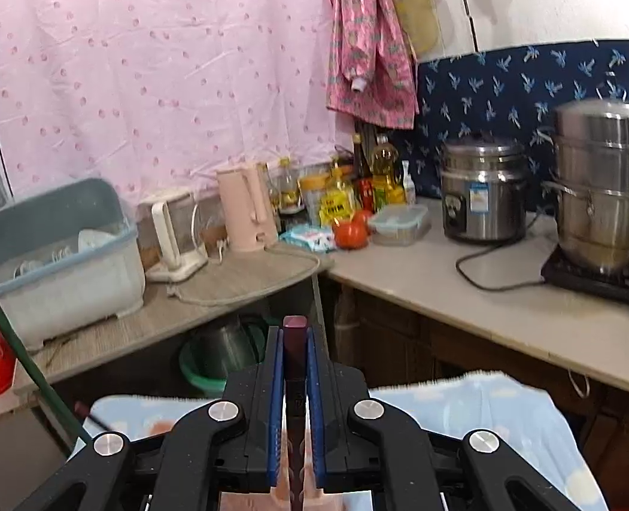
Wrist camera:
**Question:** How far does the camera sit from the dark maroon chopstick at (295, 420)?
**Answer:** roughly 114 mm

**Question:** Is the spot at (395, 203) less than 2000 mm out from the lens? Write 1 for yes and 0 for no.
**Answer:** 1

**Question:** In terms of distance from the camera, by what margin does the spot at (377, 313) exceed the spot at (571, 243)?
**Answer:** roughly 398 mm

